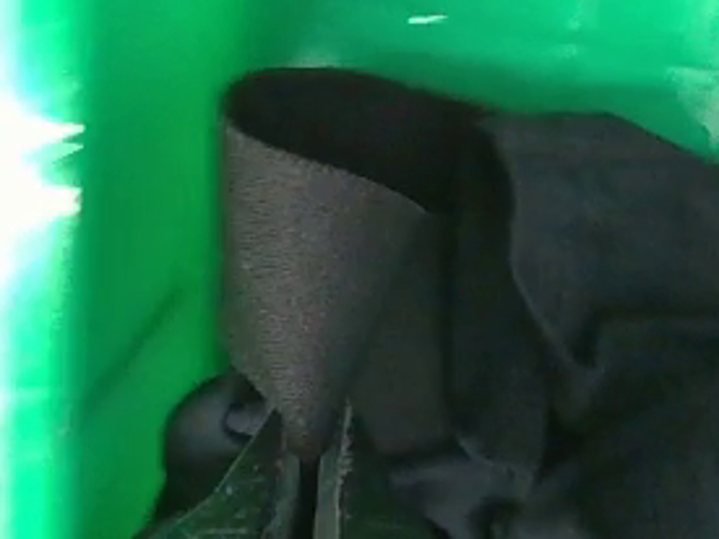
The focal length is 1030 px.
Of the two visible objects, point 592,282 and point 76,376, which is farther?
point 592,282

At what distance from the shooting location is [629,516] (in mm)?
139

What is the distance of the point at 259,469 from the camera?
0.12m

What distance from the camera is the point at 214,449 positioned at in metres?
0.15

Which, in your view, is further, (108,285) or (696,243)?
(696,243)

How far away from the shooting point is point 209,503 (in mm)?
105

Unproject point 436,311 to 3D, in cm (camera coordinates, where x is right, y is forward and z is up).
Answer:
(1.1, 14.2, -0.6)

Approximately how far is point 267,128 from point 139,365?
0.04 metres

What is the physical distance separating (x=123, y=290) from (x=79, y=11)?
0.04 m

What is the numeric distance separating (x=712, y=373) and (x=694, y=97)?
0.04m

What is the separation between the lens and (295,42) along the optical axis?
157 mm

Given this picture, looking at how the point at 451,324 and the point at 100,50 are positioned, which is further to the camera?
the point at 451,324

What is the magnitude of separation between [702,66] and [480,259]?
4.6cm

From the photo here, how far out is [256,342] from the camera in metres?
0.14

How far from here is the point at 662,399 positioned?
144mm

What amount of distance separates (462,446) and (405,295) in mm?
23

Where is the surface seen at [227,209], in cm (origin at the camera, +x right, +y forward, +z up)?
(-1.8, 13.8, 0.8)

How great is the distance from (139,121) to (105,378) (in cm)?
3.3

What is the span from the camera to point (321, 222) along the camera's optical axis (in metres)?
0.13

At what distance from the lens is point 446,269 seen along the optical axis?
0.463 feet

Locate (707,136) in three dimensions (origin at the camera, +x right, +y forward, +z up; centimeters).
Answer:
(5.3, 15.6, 2.0)
